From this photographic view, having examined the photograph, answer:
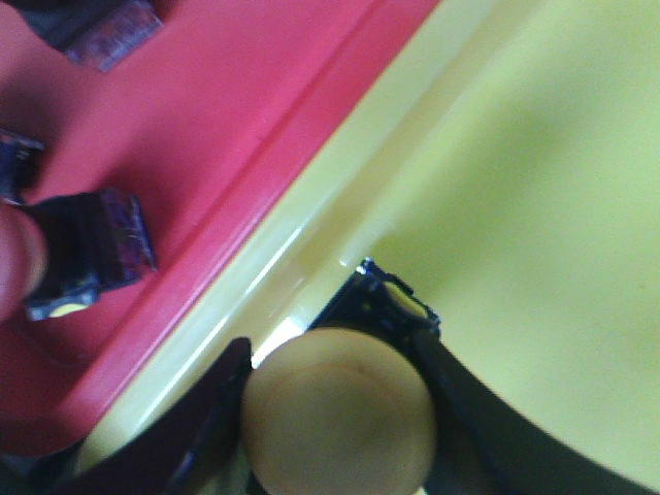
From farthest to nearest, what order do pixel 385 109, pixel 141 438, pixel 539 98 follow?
1. pixel 539 98
2. pixel 385 109
3. pixel 141 438

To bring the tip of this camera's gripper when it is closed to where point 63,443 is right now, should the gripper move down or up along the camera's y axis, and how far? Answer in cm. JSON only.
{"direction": "down", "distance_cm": 4.1}

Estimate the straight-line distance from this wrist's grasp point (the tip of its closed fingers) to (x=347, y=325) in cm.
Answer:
1.3

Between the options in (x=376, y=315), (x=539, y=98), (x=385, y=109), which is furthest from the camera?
(x=539, y=98)

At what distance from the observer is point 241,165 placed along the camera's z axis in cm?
19.8

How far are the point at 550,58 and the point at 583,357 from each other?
0.361ft

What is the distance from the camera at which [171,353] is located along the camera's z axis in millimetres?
174

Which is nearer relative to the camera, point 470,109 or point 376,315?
point 376,315

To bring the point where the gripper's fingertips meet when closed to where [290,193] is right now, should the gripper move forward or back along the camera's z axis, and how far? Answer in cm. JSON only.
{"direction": "forward", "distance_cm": 5.3}

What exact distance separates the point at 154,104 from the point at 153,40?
0.03 meters

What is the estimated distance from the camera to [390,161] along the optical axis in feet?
0.60

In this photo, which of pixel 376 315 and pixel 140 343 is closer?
pixel 376 315

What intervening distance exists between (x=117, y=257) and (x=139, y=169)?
0.04 m

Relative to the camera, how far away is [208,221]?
0.17 metres

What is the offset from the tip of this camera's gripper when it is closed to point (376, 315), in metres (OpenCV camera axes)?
(0.010, -0.012, 0.010)

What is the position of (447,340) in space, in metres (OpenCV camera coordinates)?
(0.046, 0.040, 0.193)

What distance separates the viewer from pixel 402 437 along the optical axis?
3.52 inches

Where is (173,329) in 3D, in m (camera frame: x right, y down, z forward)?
(-0.052, 0.032, 0.174)

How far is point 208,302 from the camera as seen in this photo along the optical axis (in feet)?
0.57

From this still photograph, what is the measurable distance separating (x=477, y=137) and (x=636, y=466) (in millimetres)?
133

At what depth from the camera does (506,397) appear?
0.19 m

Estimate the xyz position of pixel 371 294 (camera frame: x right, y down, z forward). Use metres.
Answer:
(0.011, 0.015, 0.128)

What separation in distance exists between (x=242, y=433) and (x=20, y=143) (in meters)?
0.16

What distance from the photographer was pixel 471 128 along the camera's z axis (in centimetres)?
19.1

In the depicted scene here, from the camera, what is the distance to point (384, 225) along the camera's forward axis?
0.20 metres

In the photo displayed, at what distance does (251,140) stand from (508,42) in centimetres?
10.2

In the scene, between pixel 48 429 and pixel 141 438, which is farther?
pixel 48 429
